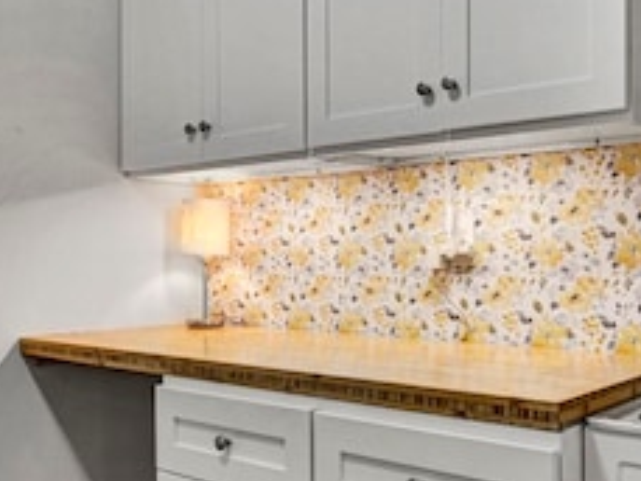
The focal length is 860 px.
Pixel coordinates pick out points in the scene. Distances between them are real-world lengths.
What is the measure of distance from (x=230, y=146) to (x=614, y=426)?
131 centimetres

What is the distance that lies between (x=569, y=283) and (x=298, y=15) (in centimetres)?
95

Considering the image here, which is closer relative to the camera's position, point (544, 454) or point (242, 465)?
point (544, 454)

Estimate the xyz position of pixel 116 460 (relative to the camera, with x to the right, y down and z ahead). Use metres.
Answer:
(-0.63, 0.69, 2.68)

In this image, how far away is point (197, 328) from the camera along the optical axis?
269 cm

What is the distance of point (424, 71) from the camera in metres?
1.91

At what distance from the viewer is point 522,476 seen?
139 centimetres

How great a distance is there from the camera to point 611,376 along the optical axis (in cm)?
163

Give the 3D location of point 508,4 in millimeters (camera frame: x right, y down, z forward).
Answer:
(391, -490, 1771)

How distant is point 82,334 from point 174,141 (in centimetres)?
62

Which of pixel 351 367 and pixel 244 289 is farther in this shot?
pixel 244 289

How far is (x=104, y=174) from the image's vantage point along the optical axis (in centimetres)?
264

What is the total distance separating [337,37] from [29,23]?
95cm

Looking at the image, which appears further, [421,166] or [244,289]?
[244,289]

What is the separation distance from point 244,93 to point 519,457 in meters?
1.28

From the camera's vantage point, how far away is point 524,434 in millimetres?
1399

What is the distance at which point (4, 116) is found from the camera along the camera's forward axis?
238 centimetres

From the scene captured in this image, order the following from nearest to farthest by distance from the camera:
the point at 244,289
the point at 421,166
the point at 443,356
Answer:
the point at 443,356 → the point at 421,166 → the point at 244,289

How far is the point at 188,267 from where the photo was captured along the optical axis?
115 inches

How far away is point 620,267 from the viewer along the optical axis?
199 cm

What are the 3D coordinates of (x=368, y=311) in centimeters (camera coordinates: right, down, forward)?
(14, 21, 249)

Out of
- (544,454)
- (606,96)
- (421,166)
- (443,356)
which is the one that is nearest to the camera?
(544,454)

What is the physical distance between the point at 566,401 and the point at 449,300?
94cm
